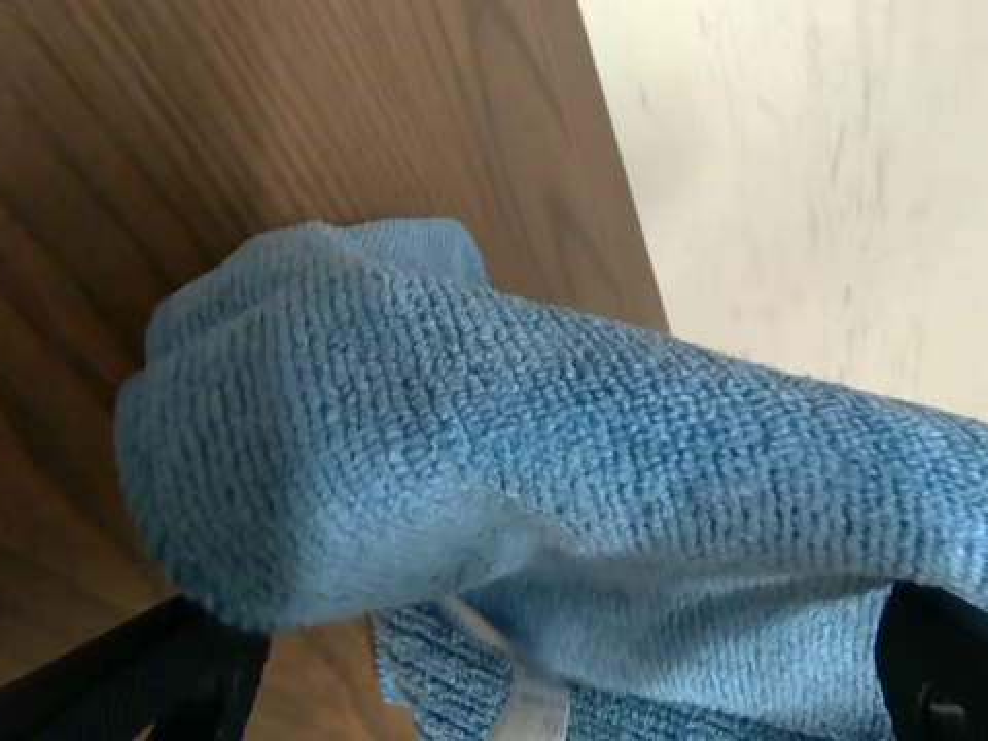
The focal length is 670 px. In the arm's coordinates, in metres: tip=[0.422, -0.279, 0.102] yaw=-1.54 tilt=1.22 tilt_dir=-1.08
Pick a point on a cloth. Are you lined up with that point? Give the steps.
Cloth: at (581, 453)
Where the gripper would land if lowered straight down: (62, 523)
Gap right in the image ≈ -0.011 m, after correcting for the viewing angle (in raw pixels, the point is right of the landing spot)
Gap up in the image ≈ 0.024 m
Image right, in the arm's axes = (cos(yaw), sin(yaw)) = (cos(-1.54), sin(-1.54)) = (0.031, -1.000)
Image up, in the arm's axes = (-sin(yaw), cos(yaw)) = (1.000, 0.031)
Move = gap right * image right + gap up * image up = -0.011 * (0.031, -1.000) + 0.024 * (1.000, 0.031) = (0.024, 0.012) m
New position = tip + move = (0.422, -0.279) + (0.024, 0.012) = (0.446, -0.267) m
Distance to move = sqrt(0.024^2 + 0.012^2) = 0.027 m
Lined up (within 0.02 m)? 0.027 >= 0.02, so no
